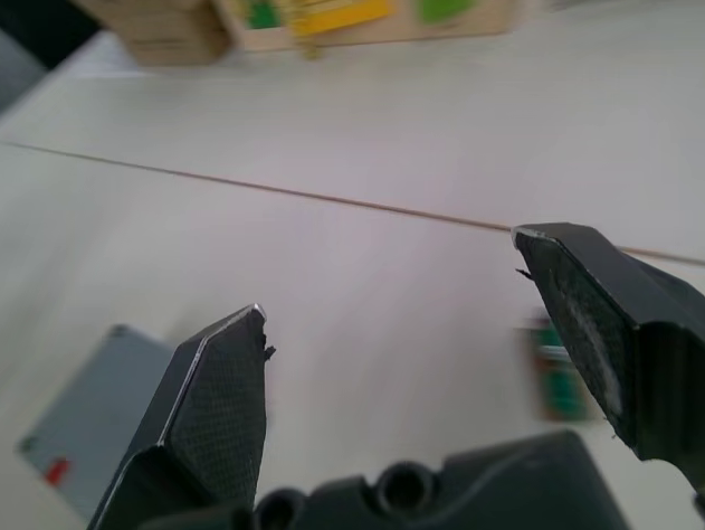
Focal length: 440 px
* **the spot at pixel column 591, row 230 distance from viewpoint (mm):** 80
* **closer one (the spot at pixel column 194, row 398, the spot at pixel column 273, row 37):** spot at pixel column 194, row 398
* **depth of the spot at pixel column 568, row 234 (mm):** 80
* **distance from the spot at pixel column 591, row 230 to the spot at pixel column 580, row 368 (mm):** 25
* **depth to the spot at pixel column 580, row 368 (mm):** 80
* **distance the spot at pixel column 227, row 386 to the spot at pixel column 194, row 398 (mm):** 10
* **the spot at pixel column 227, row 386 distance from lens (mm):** 80
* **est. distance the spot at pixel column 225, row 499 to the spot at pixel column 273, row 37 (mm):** 458
